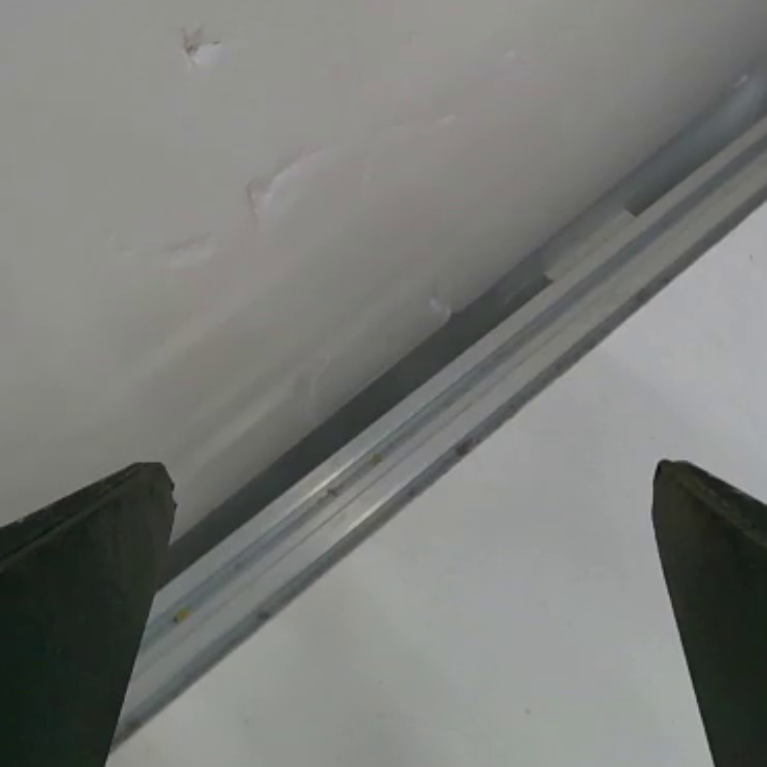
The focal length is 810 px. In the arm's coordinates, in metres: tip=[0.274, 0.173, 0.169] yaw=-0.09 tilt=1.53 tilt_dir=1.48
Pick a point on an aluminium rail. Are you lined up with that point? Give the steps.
Aluminium rail: at (452, 421)
Where the gripper would land if it went straight down: (445, 711)
Offset right in the image ≈ 0.004 m
Offset up in the image ≈ 0.123 m
Image right, in the arm's axes = (cos(yaw), sin(yaw)) = (cos(-0.09), sin(-0.09)) = (0.996, -0.090)
Image up, in the arm's axes = (-sin(yaw), cos(yaw)) = (0.090, 0.996)
Move = offset right × image right + offset up × image up = 0.004 × (0.996, -0.090) + 0.123 × (0.090, 0.996) = (0.015, 0.122) m
Goal = tip + move = (0.274, 0.173) + (0.015, 0.122) = (0.289, 0.295) m
Distance to move = √(0.015² + 0.122²) = 0.123 m
Lined up (within 0.02 m)? 0.123 ≥ 0.02, so no
